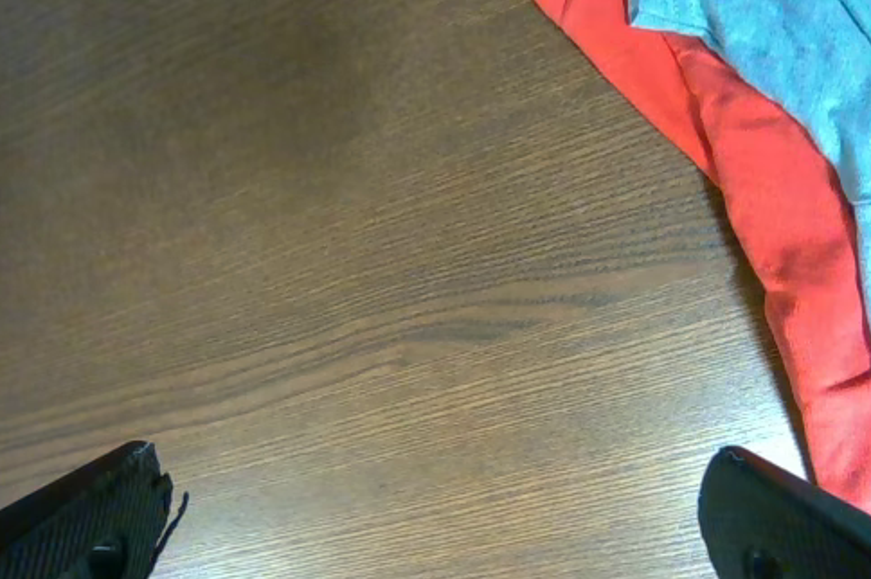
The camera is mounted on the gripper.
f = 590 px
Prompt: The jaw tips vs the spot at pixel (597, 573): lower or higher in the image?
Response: higher

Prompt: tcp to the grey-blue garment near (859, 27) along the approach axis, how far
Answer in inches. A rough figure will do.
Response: about 6 in

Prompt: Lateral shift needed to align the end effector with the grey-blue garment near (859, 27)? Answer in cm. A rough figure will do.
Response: right by 15 cm

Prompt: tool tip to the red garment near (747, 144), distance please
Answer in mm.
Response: about 195 mm

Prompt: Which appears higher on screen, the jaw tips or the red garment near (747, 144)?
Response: the red garment near (747, 144)

